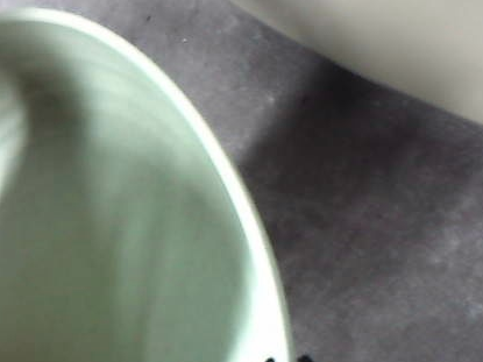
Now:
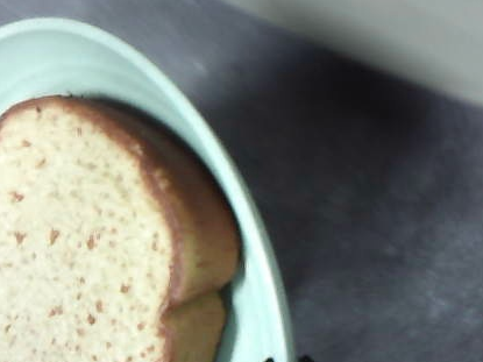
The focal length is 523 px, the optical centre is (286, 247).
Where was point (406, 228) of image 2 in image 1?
[450, 242]
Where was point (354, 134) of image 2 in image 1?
[406, 160]
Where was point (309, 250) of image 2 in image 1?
[363, 257]
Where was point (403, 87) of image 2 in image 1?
[450, 123]
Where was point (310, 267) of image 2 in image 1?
[363, 271]
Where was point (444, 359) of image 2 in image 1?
[480, 353]
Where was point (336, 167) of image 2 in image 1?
[390, 187]
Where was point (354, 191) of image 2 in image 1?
[404, 208]
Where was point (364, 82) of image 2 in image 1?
[416, 117]
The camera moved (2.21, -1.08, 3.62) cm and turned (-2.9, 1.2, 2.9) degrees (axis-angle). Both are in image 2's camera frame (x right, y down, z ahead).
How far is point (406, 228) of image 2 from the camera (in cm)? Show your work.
Match in image 1: (450, 242)
Lens distortion: small
Without the rotation = (450, 242) rotated by (2.9, -1.2, -2.9) degrees = (437, 208)
Shift in x = 437 - 406 = 31 px
Pixels from centre = 437 - 286 = 151 px
Depth = (focal length × move right - pixels from centre × move ahead) / shift = (523 × 2.21 - 151 × 3.62) / 31 = (1155.83 - 546.62) / 31 = 609.21 / 31 = 19.7 cm
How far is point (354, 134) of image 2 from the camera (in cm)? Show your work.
Match in image 1: (406, 160)
Lens distortion: small
Without the rotation = (406, 160) rotated by (2.9, -1.2, -2.9) degrees = (390, 127)
Shift in x = 390 - 354 = 36 px
Pixels from centre = 390 - 286 = 104 px
Depth = (focal length × move right - pixels from centre × move ahead) / shift = (523 × 2.21 - 104 × 3.62) / 36 = (1155.83 - 376.48) / 36 = 779.35 / 36 = 21.6 cm
